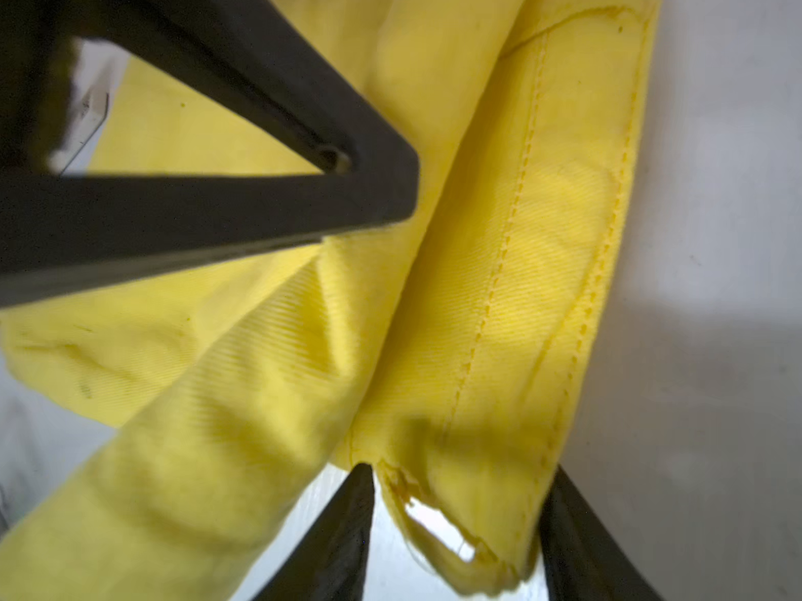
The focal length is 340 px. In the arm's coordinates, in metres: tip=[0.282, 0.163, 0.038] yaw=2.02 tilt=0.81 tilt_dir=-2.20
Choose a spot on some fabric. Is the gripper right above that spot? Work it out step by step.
Fabric: pixel (245, 365)
Going straight down, the gripper lands at: (454, 482)
Gap right in the picture ≈ -0.041 m
Gap up in the picture ≈ 0.030 m
Picture right, in the arm's axes = (cos(yaw), sin(yaw)) = (cos(2.02), sin(2.02)) = (-0.434, 0.901)
Picture up, in the arm's axes = (-sin(yaw), cos(yaw)) = (-0.901, -0.434)
Move = gap right × picture right + gap up × picture up = -0.041 × (-0.434, 0.901) + 0.030 × (-0.901, -0.434) = (-0.009, -0.050) m
Target = tip + move = (0.282, 0.163) + (-0.009, -0.050) = (0.273, 0.113) m
Length of the move = √((-0.009)² + (-0.050)²) = 0.051 m
Lined up (within 0.02 m)? 0.051 ≥ 0.02, so no
